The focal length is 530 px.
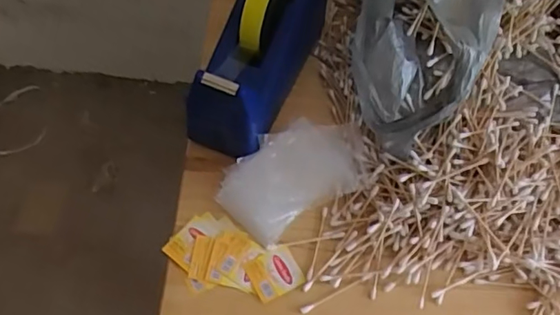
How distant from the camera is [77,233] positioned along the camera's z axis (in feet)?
3.130

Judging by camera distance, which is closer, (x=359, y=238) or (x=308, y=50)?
(x=359, y=238)

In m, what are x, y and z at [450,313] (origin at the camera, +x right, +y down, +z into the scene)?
(0.142, 0.130, 0.440)

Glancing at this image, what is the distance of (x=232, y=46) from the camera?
0.479 meters

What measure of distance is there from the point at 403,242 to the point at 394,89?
0.144 meters

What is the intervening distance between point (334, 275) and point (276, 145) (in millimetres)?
124

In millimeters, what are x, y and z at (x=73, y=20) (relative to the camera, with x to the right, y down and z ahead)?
(-393, -261, 1004)

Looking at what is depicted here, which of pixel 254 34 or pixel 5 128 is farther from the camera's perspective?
pixel 5 128

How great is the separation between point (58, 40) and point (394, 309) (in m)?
0.860

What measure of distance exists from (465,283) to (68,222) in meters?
0.740

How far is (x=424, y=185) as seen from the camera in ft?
1.508

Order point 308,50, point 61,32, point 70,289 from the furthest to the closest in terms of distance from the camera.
1. point 61,32
2. point 70,289
3. point 308,50

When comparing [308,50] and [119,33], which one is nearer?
[308,50]

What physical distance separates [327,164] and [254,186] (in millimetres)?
69

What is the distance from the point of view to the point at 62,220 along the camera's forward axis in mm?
957

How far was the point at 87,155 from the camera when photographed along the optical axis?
1.011m

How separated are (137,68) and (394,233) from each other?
0.791m

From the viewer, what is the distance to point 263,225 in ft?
1.516

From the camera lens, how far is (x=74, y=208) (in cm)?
96.4

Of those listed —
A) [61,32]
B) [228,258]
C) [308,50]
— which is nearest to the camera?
[228,258]

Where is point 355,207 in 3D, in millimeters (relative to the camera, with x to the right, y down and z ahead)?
(68, 45, 476)

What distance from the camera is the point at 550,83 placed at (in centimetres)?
51.2

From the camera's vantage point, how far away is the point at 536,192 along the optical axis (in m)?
0.467
